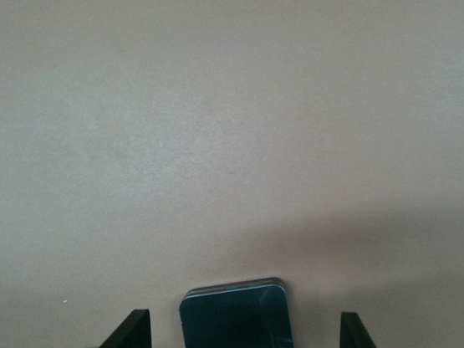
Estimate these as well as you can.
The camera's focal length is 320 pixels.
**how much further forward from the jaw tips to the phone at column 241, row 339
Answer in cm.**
Something like 4.5 cm.

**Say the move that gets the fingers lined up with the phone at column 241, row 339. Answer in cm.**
Go 0.7 cm to the left and 3.6 cm down.

